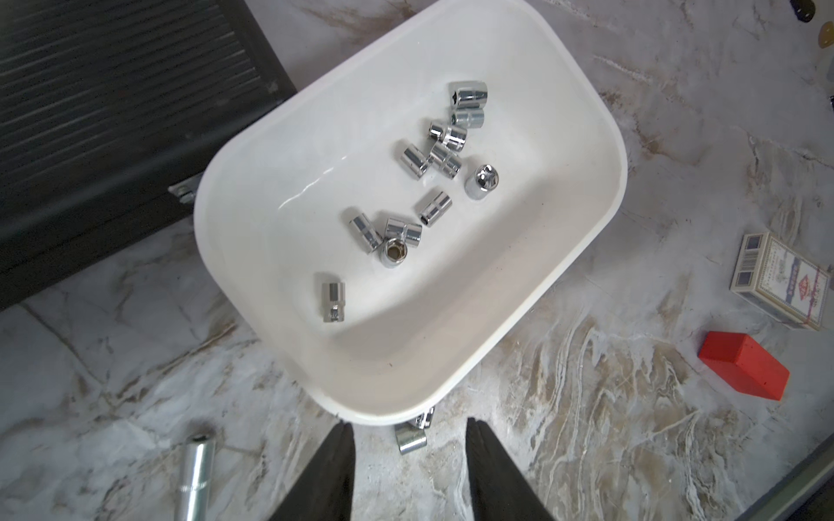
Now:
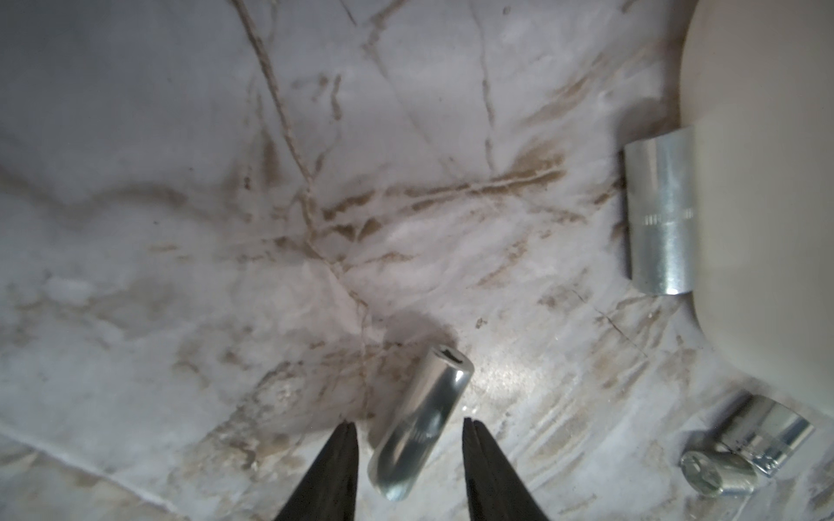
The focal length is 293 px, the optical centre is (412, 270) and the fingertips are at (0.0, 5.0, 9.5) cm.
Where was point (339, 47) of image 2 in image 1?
[103, 324]
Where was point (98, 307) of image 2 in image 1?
out of view
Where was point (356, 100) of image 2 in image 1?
[118, 341]
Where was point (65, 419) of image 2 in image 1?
out of view
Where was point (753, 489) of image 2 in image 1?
[425, 438]
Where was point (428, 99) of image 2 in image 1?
[154, 325]
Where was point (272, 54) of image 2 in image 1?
[73, 341]
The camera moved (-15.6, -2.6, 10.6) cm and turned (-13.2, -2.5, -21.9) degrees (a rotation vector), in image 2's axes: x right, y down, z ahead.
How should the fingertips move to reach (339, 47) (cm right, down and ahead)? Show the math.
In image 1: (103, 324)
Lens distortion: small
With the camera's turn undone = (103, 324) rotated by (13.2, 2.5, 21.9) degrees = (135, 142)
Disparity in x = 135 − 339 = -204 px
Pixels from centre = 135 − 412 = -277 px
Depth = (focal length × move right − pixels from centre × move ahead) ÷ disparity = (293 × (-15.6) − (-277) × 10.6) ÷ (-204) = (-4570.8 − (-2936.2)) ÷ (-204) = -1634.6 ÷ (-204) = 8.0 cm
Right of the camera ≈ -2.0 cm
Down from the camera ≈ -5.7 cm
Offset = (right, down, depth) − fingertips = (-2.0, -5.7, 8.0) − (0.0, 5.0, 9.5) = (-2.0, -10.7, -1.5) cm
If I closed now, would that point be between the fingertips? no
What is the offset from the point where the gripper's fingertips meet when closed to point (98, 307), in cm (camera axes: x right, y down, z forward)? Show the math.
In image 1: out of view, so can't triangulate
Depth by eye ≈ 8.6 cm
Right of the camera = (x − centre x) × depth ÷ focal length = (98 − 412) × 8.6 ÷ 293 = -9.2 cm
Down from the camera = (y − centre y) × depth ÷ focal length = (307 − 270) × 8.6 ÷ 293 = 1.1 cm
Offset = (right, down, depth) − fingertips = (-9.2, 1.1, 8.6) − (0.0, 5.0, 9.5) = (-9.2, -3.9, -0.9) cm
If I closed now, would that point be between the fingertips? no
